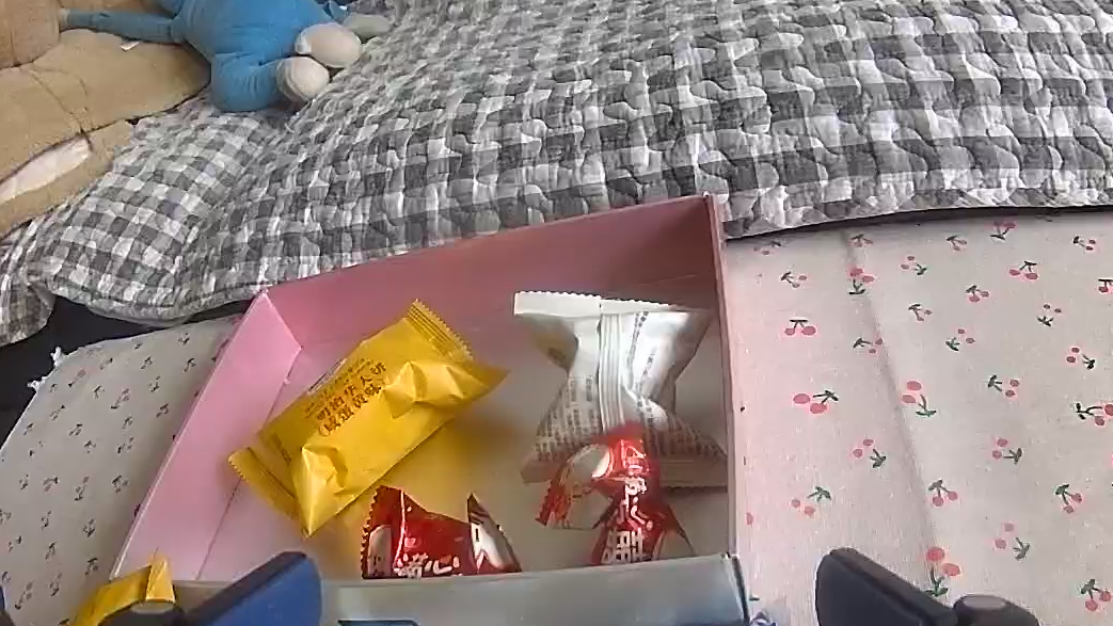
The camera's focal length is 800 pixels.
[request] Measure how far the white packet at 624,355 and the yellow packet at 351,427 are from each other.
[reply] Looks like 115mm.
[request] Check whether the width of the yellow packet at 351,427 is under 30mm.
[reply] No.
[request] length the yellow packet at 351,427 please
[reply] Maybe 112mm.
